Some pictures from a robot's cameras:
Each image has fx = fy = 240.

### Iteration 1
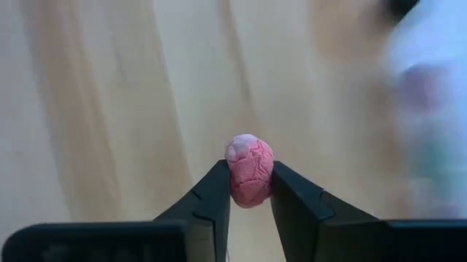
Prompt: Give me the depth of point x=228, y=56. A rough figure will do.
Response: It's roughly 0.15 m from the lens.

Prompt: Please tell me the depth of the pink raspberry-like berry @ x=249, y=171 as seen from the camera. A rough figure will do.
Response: Close to 0.10 m.

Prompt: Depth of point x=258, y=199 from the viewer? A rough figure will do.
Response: Close to 0.10 m.

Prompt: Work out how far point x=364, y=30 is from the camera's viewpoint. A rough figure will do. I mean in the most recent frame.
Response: 0.15 m.

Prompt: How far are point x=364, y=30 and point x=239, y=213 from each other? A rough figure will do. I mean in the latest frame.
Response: Looks like 0.14 m.


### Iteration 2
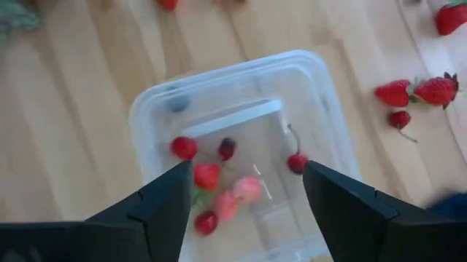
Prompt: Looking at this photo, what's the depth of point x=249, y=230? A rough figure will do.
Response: Its depth is about 0.25 m.


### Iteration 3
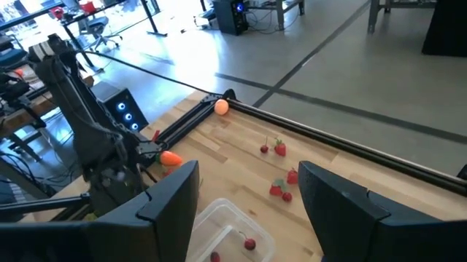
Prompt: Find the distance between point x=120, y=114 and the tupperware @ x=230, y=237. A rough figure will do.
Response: About 1.93 m apart.

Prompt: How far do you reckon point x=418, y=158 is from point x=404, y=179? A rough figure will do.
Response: roughly 1.28 m

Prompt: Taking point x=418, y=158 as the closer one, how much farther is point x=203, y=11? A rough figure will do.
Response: Point x=203, y=11 is farther by 2.90 m.


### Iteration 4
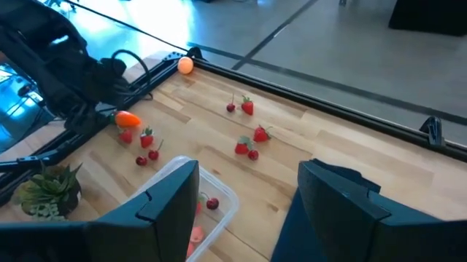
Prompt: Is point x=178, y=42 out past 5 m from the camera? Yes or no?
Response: no

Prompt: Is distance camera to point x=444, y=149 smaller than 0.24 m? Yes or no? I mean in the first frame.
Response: yes

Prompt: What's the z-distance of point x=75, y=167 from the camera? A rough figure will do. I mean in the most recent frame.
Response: 0.60 m from the camera.

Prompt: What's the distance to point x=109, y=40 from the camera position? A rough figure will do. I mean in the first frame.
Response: Around 0.15 m.

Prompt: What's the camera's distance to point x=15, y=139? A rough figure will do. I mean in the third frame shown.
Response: 2.45 m from the camera.

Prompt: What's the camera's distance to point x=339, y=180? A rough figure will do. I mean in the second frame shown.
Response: Somewhere near 0.08 m.

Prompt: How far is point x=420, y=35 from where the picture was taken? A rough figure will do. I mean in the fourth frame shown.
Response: I'd say 2.21 m.

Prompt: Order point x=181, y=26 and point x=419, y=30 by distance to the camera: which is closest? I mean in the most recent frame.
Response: Point x=419, y=30, it seems.

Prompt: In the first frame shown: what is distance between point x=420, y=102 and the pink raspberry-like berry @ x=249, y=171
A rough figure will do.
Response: I'd say 0.12 m.

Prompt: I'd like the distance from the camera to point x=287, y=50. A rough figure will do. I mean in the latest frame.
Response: 2.40 m, roughly.

